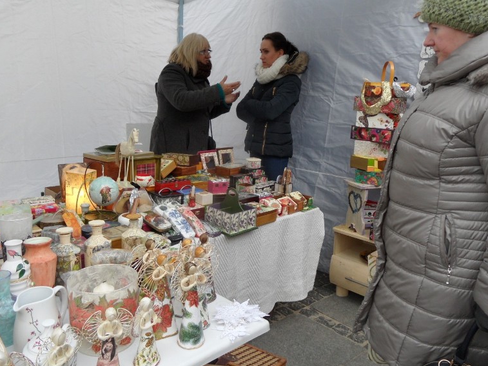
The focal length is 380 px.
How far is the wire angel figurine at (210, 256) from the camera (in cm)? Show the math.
Edge pixels: (203, 233), (215, 299)
Physical size ≈ 20.9 cm
Apparent size = √((215 − 203)² + (299 − 233)²) = 67 px
Distance = focal length × physical size ÷ apparent size = 380 × 20.9 ÷ 67 = 118.5 cm
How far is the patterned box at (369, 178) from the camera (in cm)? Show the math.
Edge pixels: (354, 176), (381, 178)
Physical size ≈ 18.9 cm
Apparent size = √((381 − 354)² + (178 − 176)²) = 27 px
Distance = focal length × physical size ÷ apparent size = 380 × 18.9 ÷ 27 = 266.0 cm
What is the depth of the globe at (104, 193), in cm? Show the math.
Edge pixels: (88, 191), (119, 191)
Physical size ≈ 14.2 cm
Apparent size = 119 − 88 = 31 px
Distance = focal length × physical size ÷ apparent size = 380 × 14.2 ÷ 31 = 174.1 cm
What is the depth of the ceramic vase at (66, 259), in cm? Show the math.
Edge pixels: (56, 228), (63, 284)
Physical size ≈ 17.7 cm
Apparent size = √((63 − 56)² + (284 − 228)²) = 56 px
Distance = focal length × physical size ÷ apparent size = 380 × 17.7 ÷ 56 = 120.1 cm
